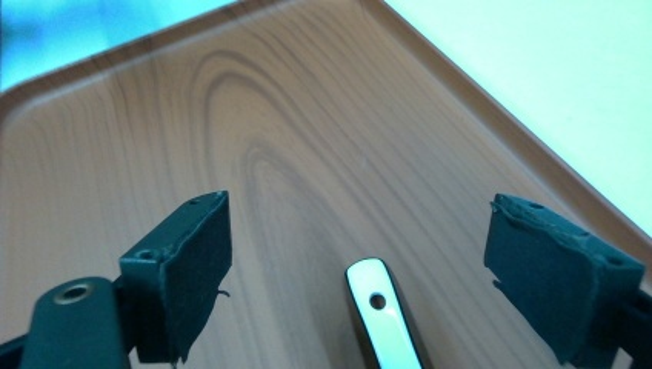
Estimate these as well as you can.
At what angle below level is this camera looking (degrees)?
Roughly 58 degrees
